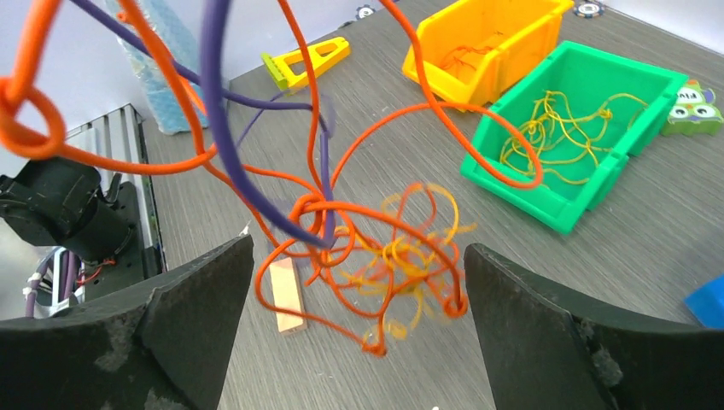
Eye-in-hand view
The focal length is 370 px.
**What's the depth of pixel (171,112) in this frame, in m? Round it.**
0.54

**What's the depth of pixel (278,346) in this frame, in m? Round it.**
0.35

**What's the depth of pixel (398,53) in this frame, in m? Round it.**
0.58

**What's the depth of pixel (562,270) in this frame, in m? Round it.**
0.34

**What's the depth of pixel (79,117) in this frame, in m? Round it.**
0.63

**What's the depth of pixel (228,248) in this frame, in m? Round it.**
0.13

